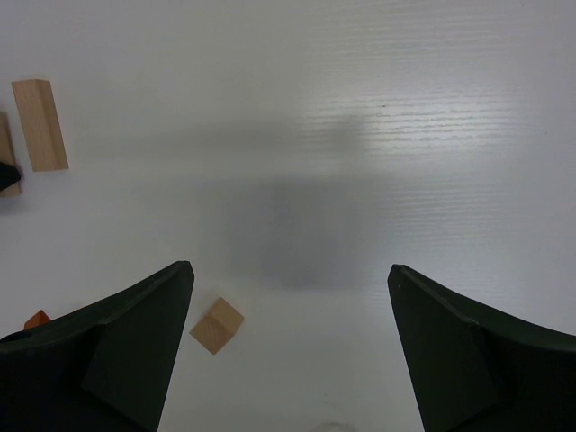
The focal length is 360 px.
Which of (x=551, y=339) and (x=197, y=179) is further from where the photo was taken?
(x=197, y=179)

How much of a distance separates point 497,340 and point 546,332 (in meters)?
0.02

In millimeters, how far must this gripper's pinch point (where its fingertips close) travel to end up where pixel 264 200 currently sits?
152

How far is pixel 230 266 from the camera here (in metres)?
0.31

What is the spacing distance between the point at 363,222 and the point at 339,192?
3.1 cm

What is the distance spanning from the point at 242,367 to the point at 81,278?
17.7 centimetres

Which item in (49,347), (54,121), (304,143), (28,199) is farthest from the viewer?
(28,199)

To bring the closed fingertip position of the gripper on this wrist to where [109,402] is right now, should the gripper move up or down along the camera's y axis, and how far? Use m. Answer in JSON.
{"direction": "down", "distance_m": 0.021}

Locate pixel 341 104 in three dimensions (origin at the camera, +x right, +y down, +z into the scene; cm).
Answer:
(3.6, -8.8, 26.9)

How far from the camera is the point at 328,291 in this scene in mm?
305

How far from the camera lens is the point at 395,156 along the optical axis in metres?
0.27

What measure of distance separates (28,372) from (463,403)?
9.0cm

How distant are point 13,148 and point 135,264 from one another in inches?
5.93

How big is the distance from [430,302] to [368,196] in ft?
0.61

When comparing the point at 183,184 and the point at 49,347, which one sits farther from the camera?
the point at 183,184

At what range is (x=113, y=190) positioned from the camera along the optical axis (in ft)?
1.02

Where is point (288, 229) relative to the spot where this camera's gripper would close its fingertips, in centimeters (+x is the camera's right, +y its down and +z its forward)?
(-0.2, -1.4, 14.8)

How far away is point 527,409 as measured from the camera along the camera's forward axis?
62 millimetres

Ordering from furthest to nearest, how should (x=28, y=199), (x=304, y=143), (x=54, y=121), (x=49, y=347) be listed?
(x=28, y=199)
(x=54, y=121)
(x=304, y=143)
(x=49, y=347)

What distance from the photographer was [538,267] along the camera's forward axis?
0.904 ft

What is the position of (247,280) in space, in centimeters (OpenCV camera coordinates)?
(-4.1, 5.3, 31.3)

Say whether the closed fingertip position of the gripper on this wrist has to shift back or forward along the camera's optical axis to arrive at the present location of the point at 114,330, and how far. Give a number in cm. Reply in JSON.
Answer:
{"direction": "back", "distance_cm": 6.4}

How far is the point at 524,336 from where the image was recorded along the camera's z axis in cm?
7.2

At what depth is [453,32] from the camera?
0.25m

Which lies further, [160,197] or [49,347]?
[160,197]

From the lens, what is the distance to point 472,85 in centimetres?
25.3

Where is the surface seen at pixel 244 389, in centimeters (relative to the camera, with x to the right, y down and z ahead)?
(-4.9, 16.3, 34.0)
